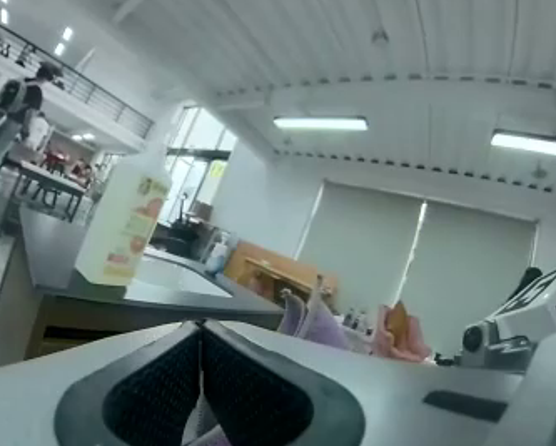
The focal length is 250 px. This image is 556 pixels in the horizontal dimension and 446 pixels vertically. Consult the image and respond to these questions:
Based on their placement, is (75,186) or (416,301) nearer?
(75,186)

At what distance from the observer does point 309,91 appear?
9.301 ft

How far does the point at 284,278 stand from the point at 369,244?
1.500m

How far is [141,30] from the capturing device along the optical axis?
2.248m

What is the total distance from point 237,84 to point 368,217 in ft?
9.603

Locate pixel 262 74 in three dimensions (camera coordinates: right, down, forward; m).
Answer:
(-0.100, -1.818, 2.850)

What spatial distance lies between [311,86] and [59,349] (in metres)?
3.211

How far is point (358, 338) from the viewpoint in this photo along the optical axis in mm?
3538

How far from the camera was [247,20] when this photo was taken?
204.1 centimetres

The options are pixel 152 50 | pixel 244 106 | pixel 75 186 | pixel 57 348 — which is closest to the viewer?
pixel 57 348

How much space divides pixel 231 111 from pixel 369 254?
318.7 centimetres

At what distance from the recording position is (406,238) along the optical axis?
4.038m

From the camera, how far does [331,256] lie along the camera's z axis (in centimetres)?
442.0

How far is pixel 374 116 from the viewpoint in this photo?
3.053 meters

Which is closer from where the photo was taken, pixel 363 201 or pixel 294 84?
pixel 294 84

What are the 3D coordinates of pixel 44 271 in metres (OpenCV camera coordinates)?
(-0.327, 0.083, 0.263)

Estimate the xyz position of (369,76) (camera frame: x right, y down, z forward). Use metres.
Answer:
(1.018, -1.455, 2.428)

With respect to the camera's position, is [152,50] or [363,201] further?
[363,201]

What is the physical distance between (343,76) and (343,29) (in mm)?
628

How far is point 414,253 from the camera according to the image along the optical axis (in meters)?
3.947

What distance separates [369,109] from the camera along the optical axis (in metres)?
2.945

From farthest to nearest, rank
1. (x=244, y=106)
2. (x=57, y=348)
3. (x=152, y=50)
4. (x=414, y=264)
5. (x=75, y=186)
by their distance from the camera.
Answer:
(x=414, y=264) > (x=244, y=106) > (x=152, y=50) > (x=75, y=186) > (x=57, y=348)

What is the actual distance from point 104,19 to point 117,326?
329.0cm
